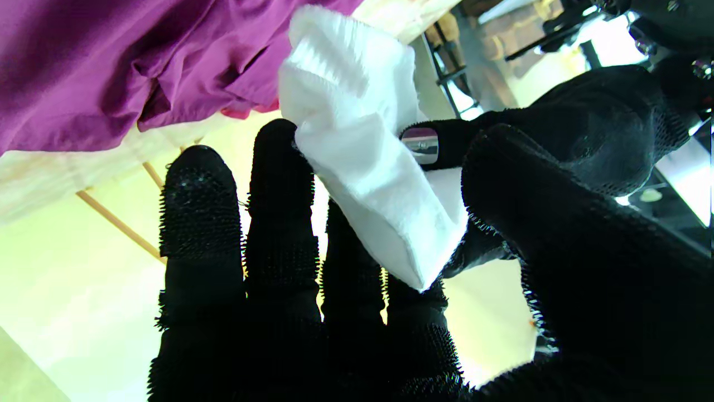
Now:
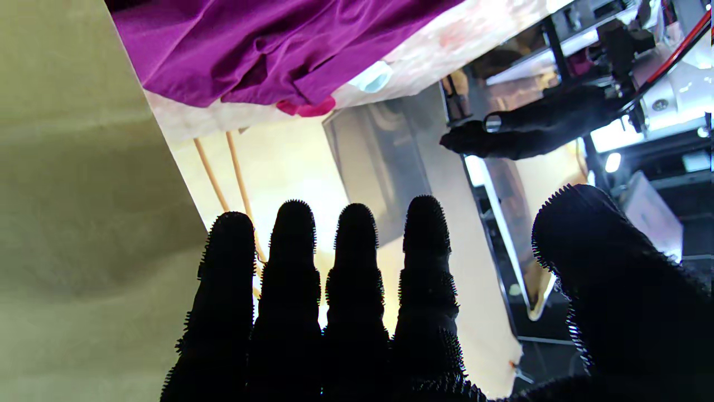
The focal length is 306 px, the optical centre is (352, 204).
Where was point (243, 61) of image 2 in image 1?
[130, 91]
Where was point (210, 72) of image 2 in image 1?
[98, 109]
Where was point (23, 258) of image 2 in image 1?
out of view
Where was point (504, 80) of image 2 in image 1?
[498, 15]
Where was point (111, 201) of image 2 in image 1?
out of view
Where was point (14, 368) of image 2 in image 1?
out of view
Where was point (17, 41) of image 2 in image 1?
out of view
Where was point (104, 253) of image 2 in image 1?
out of view
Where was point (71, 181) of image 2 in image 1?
out of view
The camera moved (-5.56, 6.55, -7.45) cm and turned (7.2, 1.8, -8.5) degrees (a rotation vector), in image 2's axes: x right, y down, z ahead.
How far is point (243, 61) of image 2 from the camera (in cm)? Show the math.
Match in image 1: (130, 91)
Lens distortion: small
Without the rotation = (130, 91) rotated by (-7.2, -1.8, 8.5) degrees = (141, 100)
Shift in x = 141 - 243 = -102 px
Pixels from centre = 141 - 352 = -211 px
Depth = (focal length * move right - pixels from centre * move ahead) / shift = (306 * (-5.56) - (-211) * (-7.45)) / (-102) = (-1701.36 - 1571.95) / (-102) = -3273.31 / (-102) = 32.1 cm
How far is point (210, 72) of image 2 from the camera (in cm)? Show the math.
Match in image 1: (98, 109)
Lens distortion: small
Without the rotation = (98, 109) rotated by (-7.2, -1.8, 8.5) degrees = (106, 112)
Shift in x = 106 - 210 = -104 px
Pixels from centre = 106 - 352 = -246 px
Depth = (focal length * move right - pixels from centre * move ahead) / shift = (306 * (-5.56) - (-246) * (-7.45)) / (-104) = (-1701.36 - 1832.7) / (-104) = -3534.06 / (-104) = 34.0 cm
